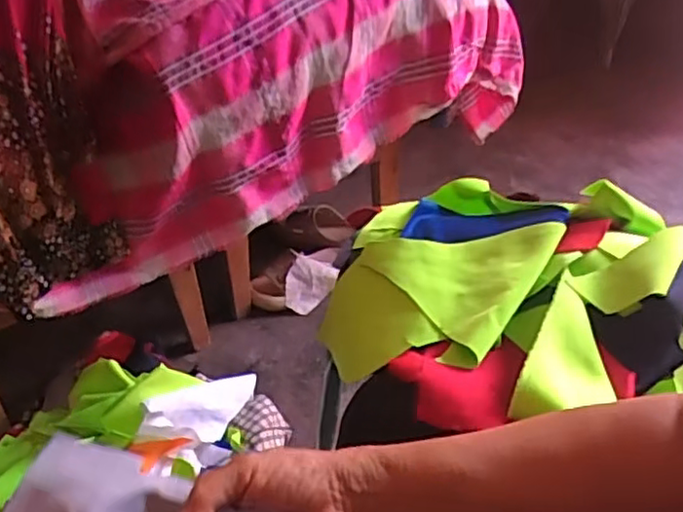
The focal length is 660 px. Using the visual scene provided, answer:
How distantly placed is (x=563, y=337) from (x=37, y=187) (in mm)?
663

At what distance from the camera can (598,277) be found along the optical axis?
54.6cm

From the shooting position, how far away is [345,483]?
39.1 centimetres

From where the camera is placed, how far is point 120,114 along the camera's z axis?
878 mm

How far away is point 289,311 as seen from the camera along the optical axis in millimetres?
1326

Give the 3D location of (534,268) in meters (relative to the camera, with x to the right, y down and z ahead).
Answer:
(0.163, 0.011, 0.569)

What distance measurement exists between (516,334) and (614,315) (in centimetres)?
8.1

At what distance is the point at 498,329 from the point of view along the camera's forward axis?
0.532 metres

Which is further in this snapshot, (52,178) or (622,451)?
(52,178)

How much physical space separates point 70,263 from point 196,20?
372mm

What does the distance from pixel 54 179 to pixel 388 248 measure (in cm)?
47.8

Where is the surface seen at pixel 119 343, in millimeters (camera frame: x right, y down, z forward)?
(-352, 138, 1028)

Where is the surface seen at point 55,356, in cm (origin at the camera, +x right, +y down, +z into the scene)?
(-52.0, 18.3, 117.3)

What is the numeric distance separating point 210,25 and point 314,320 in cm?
63.9

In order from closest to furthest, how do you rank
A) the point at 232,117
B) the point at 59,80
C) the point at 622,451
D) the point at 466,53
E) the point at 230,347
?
the point at 622,451 → the point at 59,80 → the point at 232,117 → the point at 466,53 → the point at 230,347

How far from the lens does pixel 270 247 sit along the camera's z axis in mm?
1496

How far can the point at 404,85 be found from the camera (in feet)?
3.526

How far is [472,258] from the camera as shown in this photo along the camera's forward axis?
23.83 inches

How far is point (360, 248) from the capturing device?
66.1 centimetres

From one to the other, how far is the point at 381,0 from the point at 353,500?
2.833 feet

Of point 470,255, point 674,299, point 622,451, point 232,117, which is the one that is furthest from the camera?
point 232,117

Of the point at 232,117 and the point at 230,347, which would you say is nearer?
the point at 232,117

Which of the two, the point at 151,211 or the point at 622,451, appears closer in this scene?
the point at 622,451
